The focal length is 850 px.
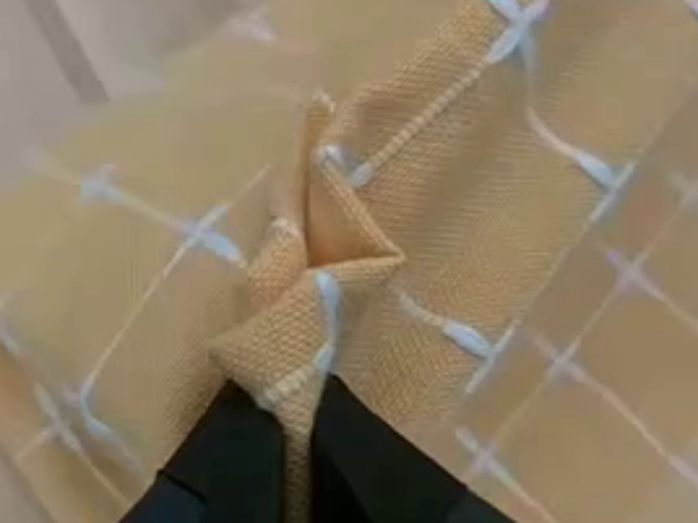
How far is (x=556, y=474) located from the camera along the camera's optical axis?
206 mm

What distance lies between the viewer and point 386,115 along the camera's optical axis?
0.409ft

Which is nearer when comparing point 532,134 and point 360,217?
point 360,217

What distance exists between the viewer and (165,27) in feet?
0.70

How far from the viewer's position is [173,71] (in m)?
0.21

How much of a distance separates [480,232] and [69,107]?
10.8cm

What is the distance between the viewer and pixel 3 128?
0.631 ft

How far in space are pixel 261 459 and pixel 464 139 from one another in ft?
0.26

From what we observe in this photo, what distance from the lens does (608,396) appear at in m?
0.22

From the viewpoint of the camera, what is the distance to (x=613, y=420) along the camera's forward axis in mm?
216

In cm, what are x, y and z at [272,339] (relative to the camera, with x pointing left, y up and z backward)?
(0.9, -0.9, -9.8)

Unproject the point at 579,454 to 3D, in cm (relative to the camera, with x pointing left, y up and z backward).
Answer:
(-5.3, -4.6, -21.0)

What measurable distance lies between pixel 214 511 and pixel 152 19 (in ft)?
0.56

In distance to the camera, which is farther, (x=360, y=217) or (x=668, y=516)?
(x=668, y=516)

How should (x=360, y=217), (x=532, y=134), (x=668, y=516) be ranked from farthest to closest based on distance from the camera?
(x=668, y=516) > (x=532, y=134) > (x=360, y=217)

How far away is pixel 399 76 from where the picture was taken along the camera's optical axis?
127 millimetres

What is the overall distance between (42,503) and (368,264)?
9.7 cm

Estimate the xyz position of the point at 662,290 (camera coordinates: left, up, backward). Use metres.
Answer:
(-0.079, -0.007, -0.233)

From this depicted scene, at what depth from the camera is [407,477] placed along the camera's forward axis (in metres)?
0.08

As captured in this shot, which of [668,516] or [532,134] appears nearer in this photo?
[532,134]

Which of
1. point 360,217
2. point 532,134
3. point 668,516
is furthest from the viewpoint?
point 668,516

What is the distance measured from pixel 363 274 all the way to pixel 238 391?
24 mm

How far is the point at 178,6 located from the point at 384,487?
171 mm
